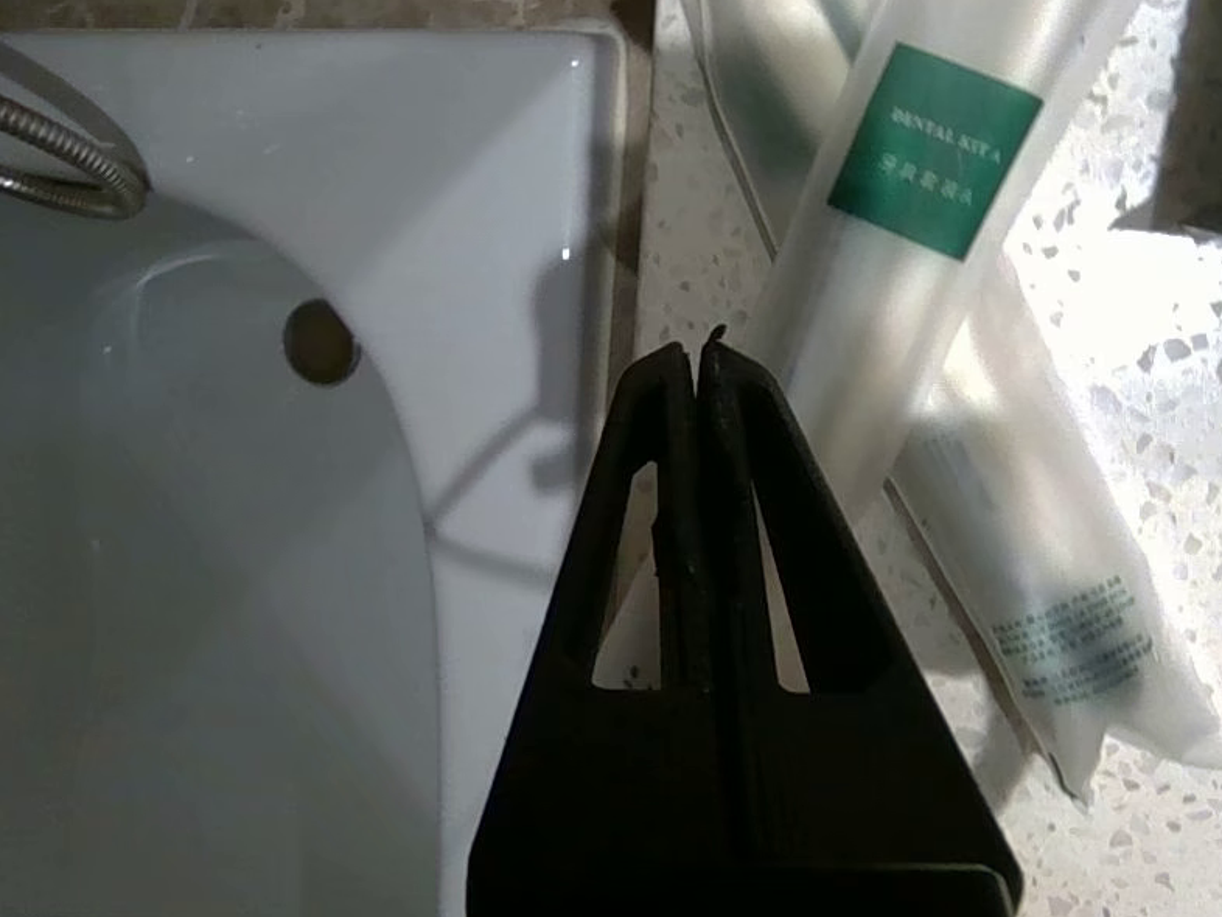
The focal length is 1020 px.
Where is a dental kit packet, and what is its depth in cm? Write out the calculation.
Position in the image: (935, 151)
Opposite edges: (847, 78), (1034, 182)
Apparent size = sqrt((1034 - 847)^2 + (182 - 78)^2) = 214 px
Actual size ≈ 3.7 cm
Distance = focal length * actual size / apparent size = 1020 * 3.7 / 214 = 17.6 cm
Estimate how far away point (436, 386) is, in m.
0.500
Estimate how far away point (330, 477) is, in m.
1.037
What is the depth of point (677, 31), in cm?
20.6
